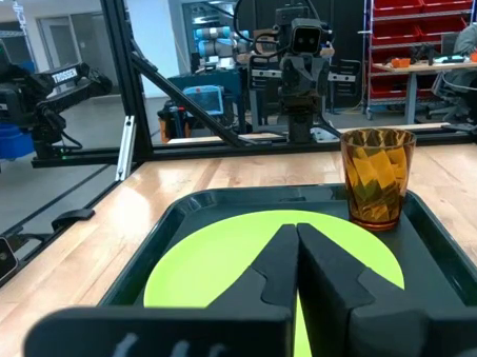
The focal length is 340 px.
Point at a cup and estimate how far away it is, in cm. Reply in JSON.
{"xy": [377, 150], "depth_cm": 37.6}
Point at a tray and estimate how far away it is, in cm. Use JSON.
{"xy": [444, 282], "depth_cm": 32.0}
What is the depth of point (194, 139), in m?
0.819
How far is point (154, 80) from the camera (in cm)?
71.4
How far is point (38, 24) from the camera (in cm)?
372.9
